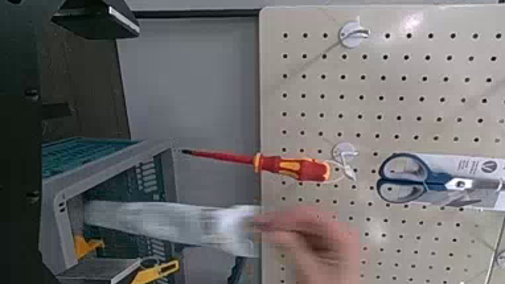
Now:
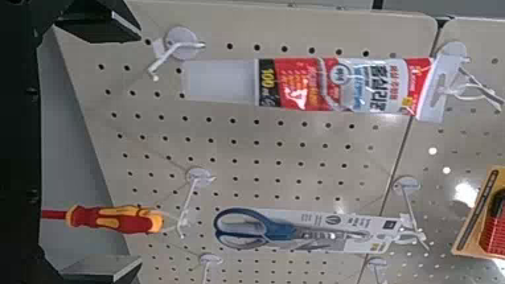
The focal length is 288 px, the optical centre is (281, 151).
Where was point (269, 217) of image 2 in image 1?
[428, 164]
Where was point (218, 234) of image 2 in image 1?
[380, 183]
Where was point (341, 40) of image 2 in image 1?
[478, 27]
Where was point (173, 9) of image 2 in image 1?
[349, 10]
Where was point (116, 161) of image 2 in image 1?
[276, 138]
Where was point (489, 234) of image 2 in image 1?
out of view
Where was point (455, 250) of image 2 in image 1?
out of view
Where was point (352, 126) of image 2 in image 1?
[485, 100]
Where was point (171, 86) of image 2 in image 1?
[336, 69]
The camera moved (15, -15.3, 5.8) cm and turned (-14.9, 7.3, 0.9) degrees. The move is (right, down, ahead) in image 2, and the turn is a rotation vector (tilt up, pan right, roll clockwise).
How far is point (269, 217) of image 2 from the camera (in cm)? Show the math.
Match in image 1: (428, 164)
Lens distortion: small
With the camera's turn undone = (428, 164) rotated by (14.9, -7.3, -0.9) degrees = (387, 87)
Parallax in y = 87 - 217 = -130 px
Pixels from centre = 87 - 151 = -64 px
Depth = (focal length * move down - pixels from centre * move ahead) / parallax = (288 * (-15.3) - (-64) * 5.8) / (-130) = (-4406.4 - (-371.2)) / (-130) = -4035.2 / (-130) = 31.0 cm
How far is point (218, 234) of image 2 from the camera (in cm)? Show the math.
Match in image 1: (380, 183)
Lens distortion: small
With the camera's turn undone = (380, 183) rotated by (14.9, -7.3, -0.9) degrees = (341, 107)
Parallax in y = 107 - 234 = -127 px
Pixels from centre = 107 - 151 = -44 px
Depth = (focal length * move down - pixels from centre * move ahead) / parallax = (288 * (-15.3) - (-44) * 5.8) / (-127) = (-4406.4 - (-255.2)) / (-127) = -4151.2 / (-127) = 32.7 cm
